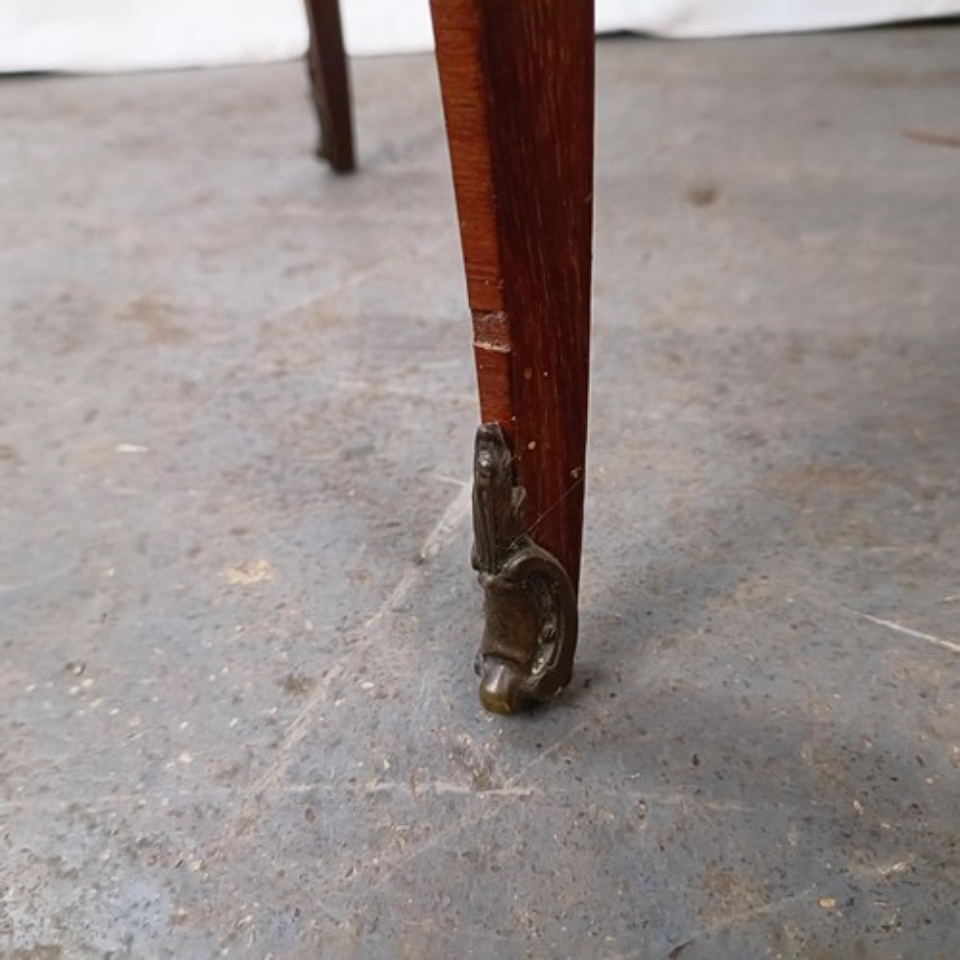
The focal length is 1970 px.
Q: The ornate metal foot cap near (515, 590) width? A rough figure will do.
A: 2 cm
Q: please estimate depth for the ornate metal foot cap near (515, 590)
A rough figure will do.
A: 52 cm
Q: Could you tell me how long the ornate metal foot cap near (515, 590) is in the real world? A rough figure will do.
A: 8 cm
